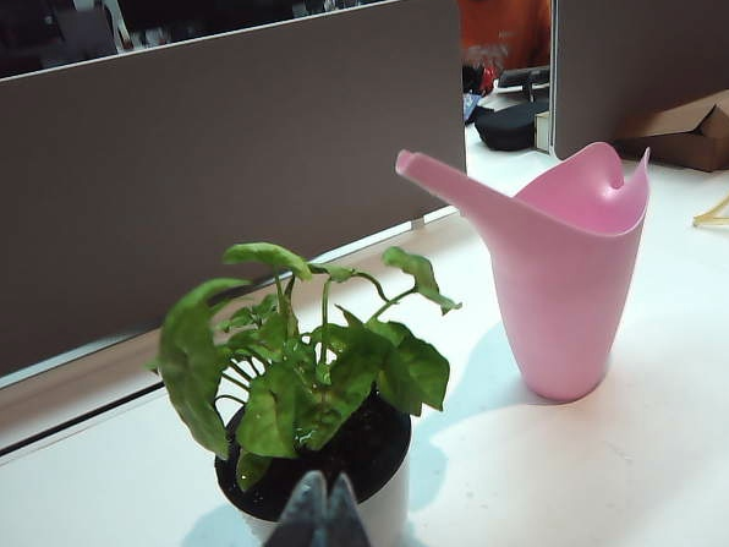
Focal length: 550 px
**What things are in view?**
A potted green plant, a pink watering can, grey panels, a cardboard box and the gripper tips are in view on or around a white table.

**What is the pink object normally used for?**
Watering plants

**Determine whether the spot at 176,299 is positioned at a distance of less than 34 centimeters from the camera. True or false?**
false

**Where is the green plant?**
The green plant is in a small pot on the white table.

**How far from the camera would you say the cardboard box at pixel 700,125 is? Give it in cm.**
94.9 centimeters

